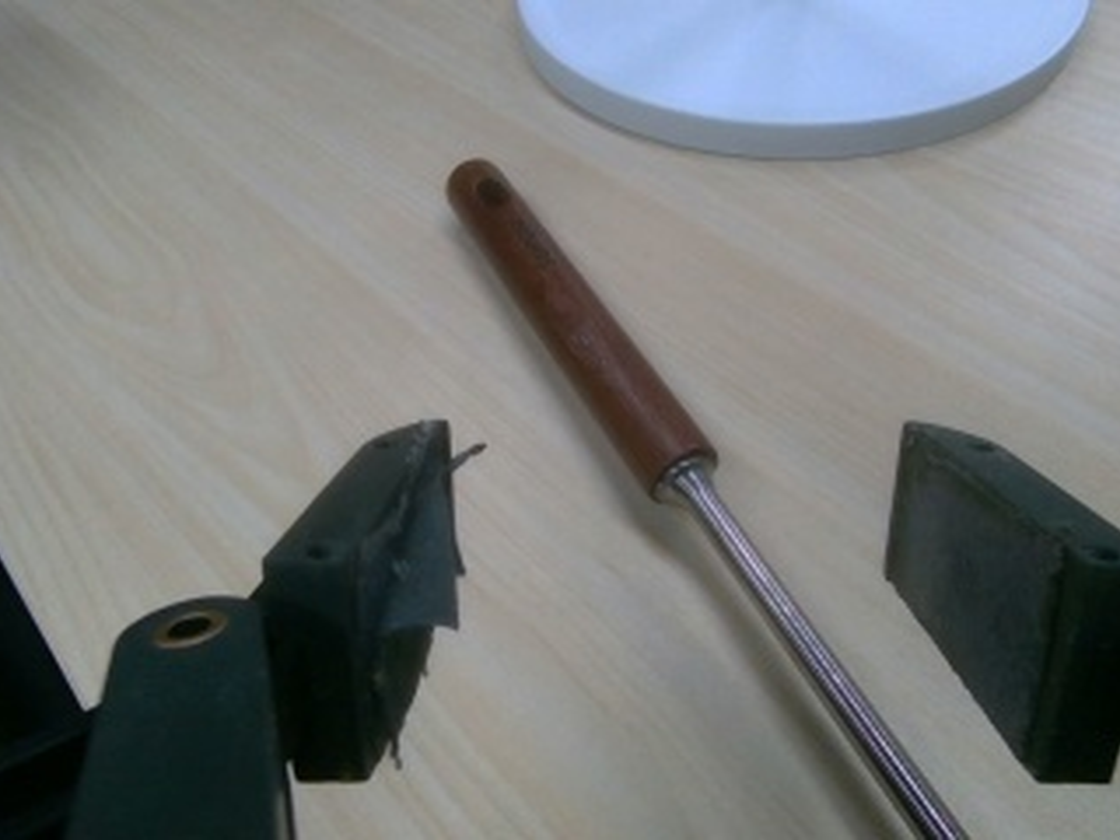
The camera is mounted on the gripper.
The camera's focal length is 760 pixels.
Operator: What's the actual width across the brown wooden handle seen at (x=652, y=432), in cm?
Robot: The width of the brown wooden handle seen at (x=652, y=432) is 1.7cm.
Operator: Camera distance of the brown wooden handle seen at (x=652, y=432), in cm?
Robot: The brown wooden handle seen at (x=652, y=432) is at a depth of 16.6cm.
